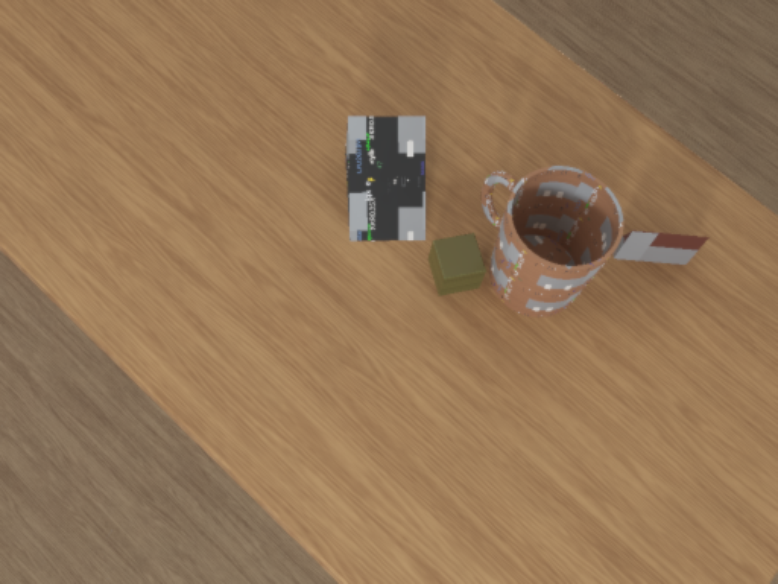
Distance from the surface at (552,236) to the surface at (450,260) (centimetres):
11.1
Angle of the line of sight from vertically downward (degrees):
25
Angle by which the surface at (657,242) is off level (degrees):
90
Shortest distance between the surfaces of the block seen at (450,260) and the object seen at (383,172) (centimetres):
1.9
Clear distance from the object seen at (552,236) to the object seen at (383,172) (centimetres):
5.2
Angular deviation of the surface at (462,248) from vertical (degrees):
90
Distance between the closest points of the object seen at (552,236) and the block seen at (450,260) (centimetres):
1.0
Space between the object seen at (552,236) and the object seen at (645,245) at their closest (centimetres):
3.3
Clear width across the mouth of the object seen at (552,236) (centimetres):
8.7
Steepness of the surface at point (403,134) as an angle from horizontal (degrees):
34
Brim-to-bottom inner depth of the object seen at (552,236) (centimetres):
10.5
